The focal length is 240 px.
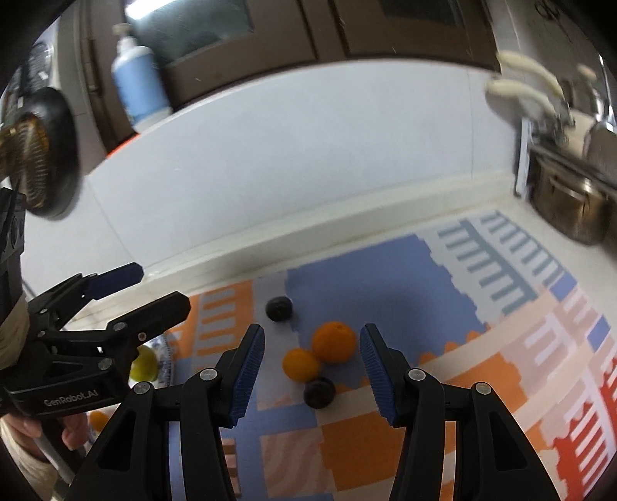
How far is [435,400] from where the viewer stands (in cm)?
6.1

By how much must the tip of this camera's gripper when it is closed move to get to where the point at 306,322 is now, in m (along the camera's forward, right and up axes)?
(0.123, -0.007, -0.026)

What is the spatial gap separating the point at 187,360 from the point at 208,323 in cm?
5.7

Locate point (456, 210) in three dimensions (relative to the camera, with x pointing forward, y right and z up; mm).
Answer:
(333, 236, 89)

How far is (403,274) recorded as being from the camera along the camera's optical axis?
0.884ft

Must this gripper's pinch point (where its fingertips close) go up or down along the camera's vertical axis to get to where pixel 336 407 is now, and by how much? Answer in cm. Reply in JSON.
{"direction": "down", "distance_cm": 8.4}

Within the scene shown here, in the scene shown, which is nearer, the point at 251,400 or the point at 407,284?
the point at 251,400

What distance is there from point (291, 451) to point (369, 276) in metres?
0.21

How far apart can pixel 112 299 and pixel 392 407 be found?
0.48m

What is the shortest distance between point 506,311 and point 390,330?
0.448 ft

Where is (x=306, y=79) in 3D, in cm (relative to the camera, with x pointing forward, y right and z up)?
(21.1, -0.6, 21.3)

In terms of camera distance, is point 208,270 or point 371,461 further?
point 208,270

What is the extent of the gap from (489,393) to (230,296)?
30.4 cm

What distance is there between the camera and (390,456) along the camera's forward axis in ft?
0.43

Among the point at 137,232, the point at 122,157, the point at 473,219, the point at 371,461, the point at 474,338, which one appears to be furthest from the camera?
the point at 473,219

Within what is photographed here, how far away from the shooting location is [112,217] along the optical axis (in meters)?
0.26

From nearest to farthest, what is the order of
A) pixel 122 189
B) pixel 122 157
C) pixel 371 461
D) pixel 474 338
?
pixel 371 461, pixel 474 338, pixel 122 157, pixel 122 189

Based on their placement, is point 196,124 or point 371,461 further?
point 196,124

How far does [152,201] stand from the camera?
0.861 feet

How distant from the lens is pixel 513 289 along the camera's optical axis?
0.20 metres

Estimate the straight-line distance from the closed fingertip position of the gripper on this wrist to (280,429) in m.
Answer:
0.12

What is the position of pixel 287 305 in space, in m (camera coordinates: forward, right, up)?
(0.251, -0.027, -0.042)

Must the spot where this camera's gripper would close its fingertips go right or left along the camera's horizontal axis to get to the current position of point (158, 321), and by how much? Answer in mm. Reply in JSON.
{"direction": "left", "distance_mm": 82}

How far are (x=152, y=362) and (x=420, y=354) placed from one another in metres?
0.29

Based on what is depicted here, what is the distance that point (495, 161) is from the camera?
12.13 inches

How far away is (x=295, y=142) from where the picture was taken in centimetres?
26.0

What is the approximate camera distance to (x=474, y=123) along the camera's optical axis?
262 millimetres
